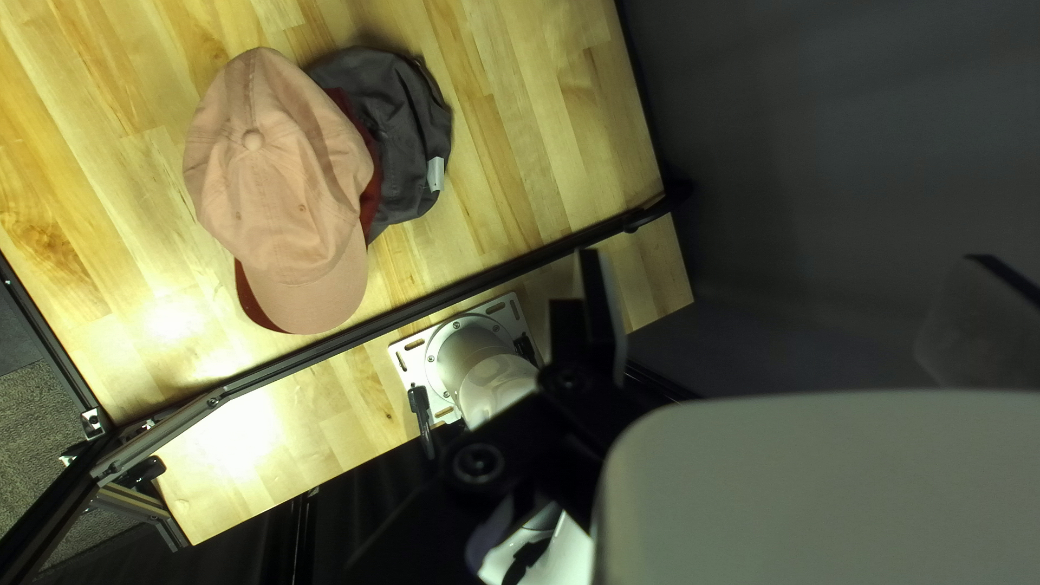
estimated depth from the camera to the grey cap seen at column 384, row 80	613 millimeters
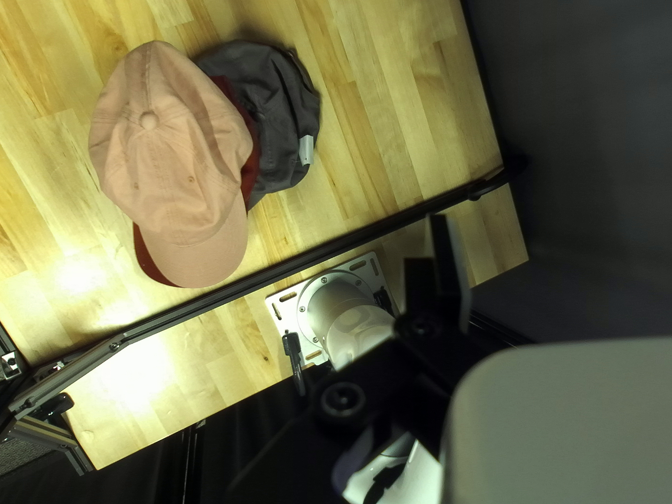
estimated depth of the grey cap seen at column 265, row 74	615 millimeters
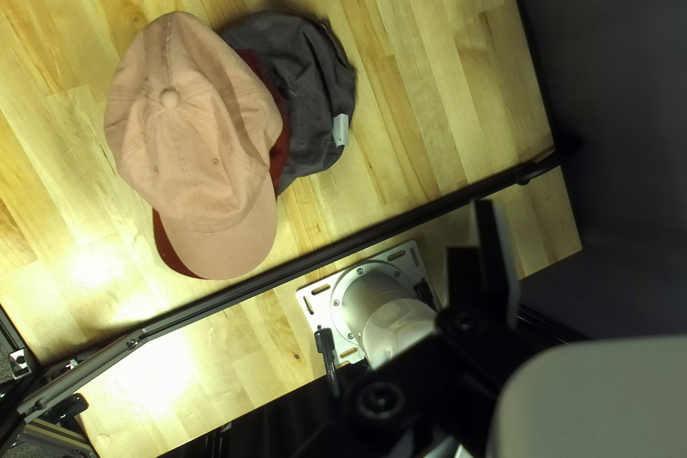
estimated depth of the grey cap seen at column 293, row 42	613 millimeters
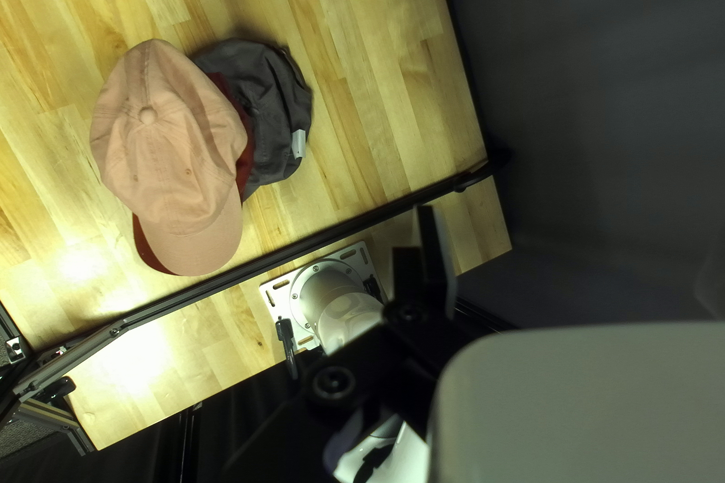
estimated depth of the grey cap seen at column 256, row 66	613 millimeters
